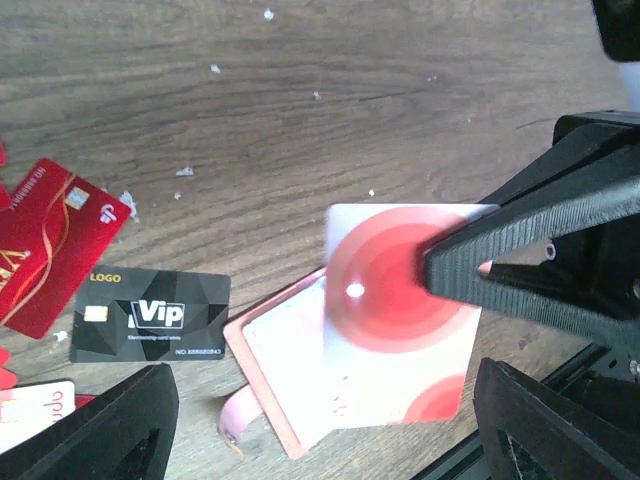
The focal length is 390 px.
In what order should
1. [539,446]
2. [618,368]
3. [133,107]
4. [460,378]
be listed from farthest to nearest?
[618,368], [133,107], [460,378], [539,446]

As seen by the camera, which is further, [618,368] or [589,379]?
[618,368]

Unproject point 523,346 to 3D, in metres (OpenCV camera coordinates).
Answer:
(0.195, 0.101, 0.380)

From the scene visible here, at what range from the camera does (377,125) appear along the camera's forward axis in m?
0.321

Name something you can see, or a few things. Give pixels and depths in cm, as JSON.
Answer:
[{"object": "white card", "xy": [385, 310], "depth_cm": 12.6}]

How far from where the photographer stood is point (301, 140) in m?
0.288

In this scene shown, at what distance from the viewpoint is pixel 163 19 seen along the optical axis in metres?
0.250

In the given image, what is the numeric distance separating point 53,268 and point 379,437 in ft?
0.815

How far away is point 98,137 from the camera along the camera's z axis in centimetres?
22.8

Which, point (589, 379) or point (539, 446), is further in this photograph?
point (589, 379)

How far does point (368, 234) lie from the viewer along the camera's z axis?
0.377 ft

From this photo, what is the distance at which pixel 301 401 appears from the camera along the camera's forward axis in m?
0.264

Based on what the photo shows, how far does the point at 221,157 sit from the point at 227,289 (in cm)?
8.7

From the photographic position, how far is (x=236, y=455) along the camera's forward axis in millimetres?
248

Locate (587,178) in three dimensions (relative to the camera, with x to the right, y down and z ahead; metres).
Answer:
(0.073, -0.018, 0.108)

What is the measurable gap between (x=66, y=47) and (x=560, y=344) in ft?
1.604

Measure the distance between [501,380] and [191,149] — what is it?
0.747ft

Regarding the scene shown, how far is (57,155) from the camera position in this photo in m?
0.218
